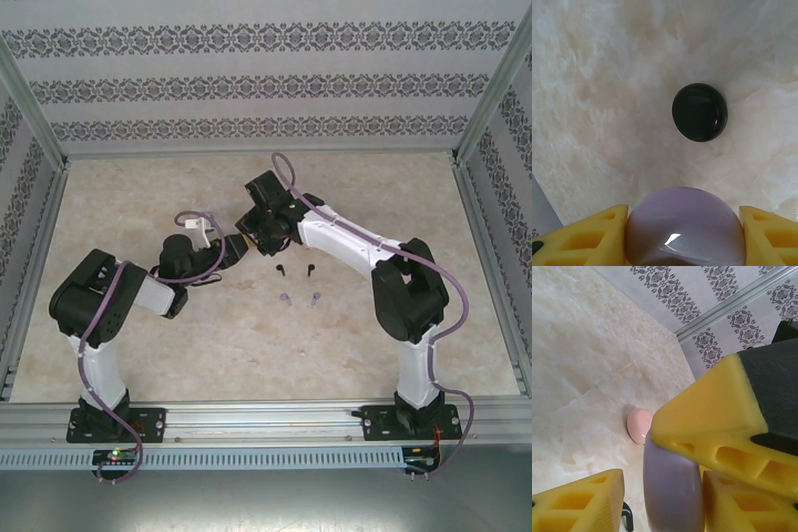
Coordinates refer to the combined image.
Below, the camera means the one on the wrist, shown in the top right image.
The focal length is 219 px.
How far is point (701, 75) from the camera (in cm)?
18.2
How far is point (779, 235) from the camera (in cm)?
7.0
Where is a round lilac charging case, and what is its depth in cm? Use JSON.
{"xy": [685, 227], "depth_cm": 7.9}
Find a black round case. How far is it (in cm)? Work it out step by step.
Position in the image: (700, 112)
Edges: (692, 83), (707, 141)
Size in pixels = sqrt((707 - 692)^2 + (141 - 83)^2) = 60 px
Actual size: about 4.8 cm
Depth = focal length * actual size / size in pixels = 219 * 4.8 / 60 = 17.5 cm
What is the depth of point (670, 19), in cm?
18.1
